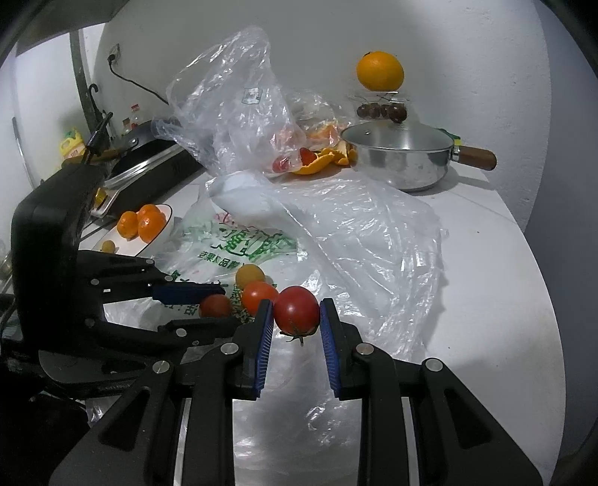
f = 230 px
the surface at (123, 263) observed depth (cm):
15.0
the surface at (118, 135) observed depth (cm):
81.2
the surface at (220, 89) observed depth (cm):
29.9
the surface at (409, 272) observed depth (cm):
9.9
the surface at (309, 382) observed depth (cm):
12.6
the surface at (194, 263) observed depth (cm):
24.2
